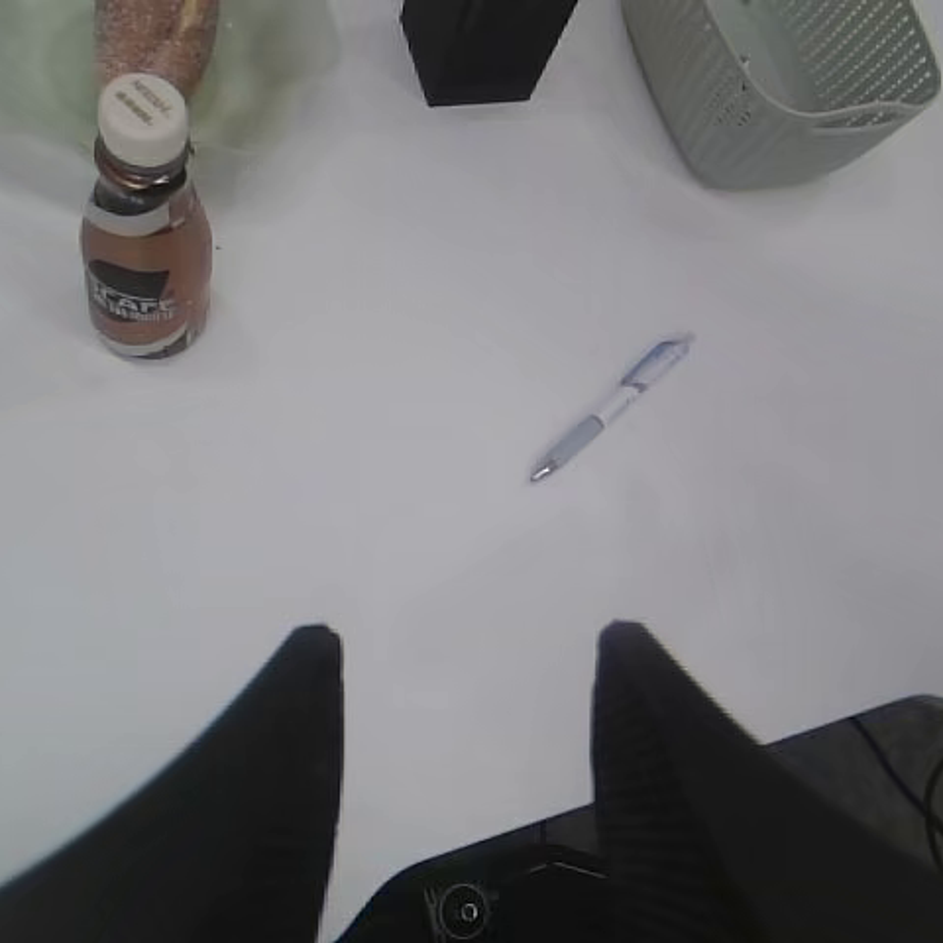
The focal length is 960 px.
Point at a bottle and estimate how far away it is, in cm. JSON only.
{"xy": [144, 230], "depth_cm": 40.4}
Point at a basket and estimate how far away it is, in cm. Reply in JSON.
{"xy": [737, 63], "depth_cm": 56.1}
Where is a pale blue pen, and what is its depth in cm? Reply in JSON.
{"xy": [655, 364], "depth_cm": 57.4}
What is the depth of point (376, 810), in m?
0.45
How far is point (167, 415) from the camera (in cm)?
49.2
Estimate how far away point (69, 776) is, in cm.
42.4
